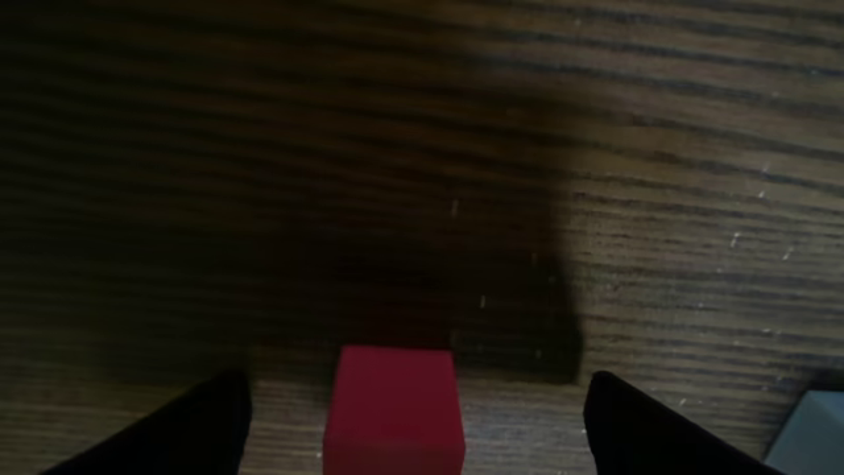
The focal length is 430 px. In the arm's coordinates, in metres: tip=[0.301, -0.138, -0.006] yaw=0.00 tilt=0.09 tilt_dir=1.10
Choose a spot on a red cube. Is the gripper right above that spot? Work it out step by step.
Red cube: pixel (393, 409)
Where the gripper would land: (414, 395)
Error right in the image ≈ -0.004 m
Error up in the image ≈ 0.008 m, ignoring height (the point only appears below the landing spot because of the viewpoint)
Image right, in the arm's axes = (cos(yaw), sin(yaw)) = (cos(0.00), sin(0.00)) = (1.000, 0.000)
Image up, in the arm's axes = (-sin(yaw), cos(yaw)) = (0.000, 1.000)
Move = error right × image right + error up × image up = -0.004 × (1.000, 0.000) + 0.008 × (0.000, 1.000) = (-0.004, 0.008) m
Target = tip + move = (0.301, -0.138) + (-0.004, 0.008) = (0.297, -0.130) m
Distance to move = √((-0.004)² + 0.008²) = 0.009 m
Lined up (within 0.02 m)? 0.009 < 0.02, so yes
